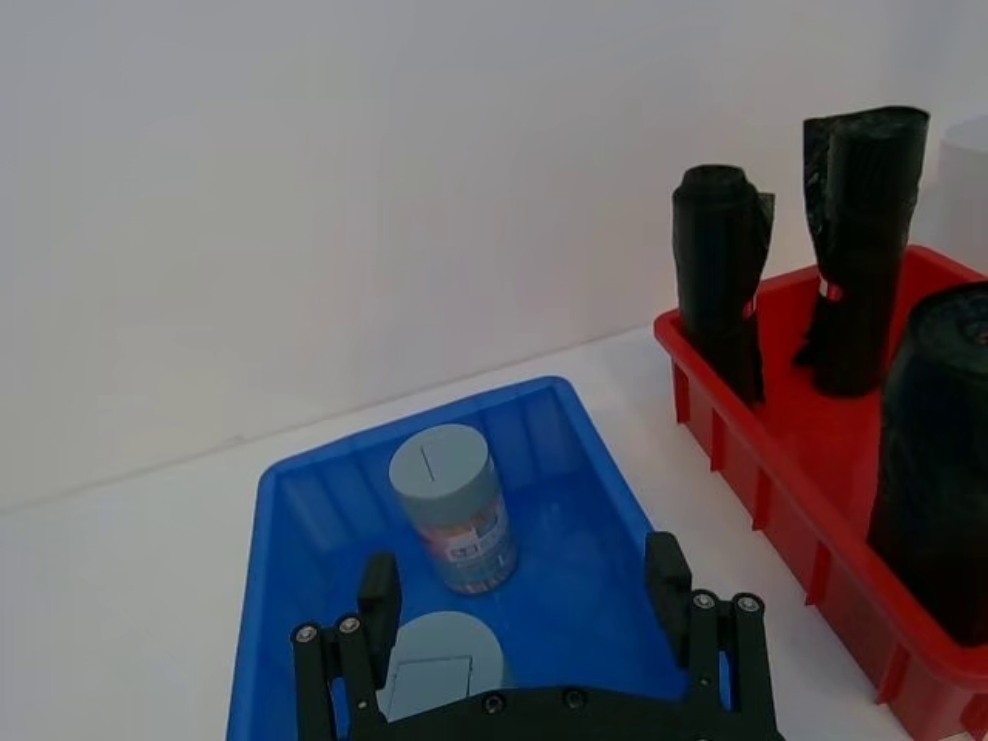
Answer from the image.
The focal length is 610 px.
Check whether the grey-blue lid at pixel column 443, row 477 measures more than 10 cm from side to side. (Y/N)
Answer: N
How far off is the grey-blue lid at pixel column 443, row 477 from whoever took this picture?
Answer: Its depth is about 28.3 cm.
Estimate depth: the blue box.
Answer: I'd say 30.1 cm.
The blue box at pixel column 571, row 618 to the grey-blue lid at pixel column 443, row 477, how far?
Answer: It's about 9.8 cm.
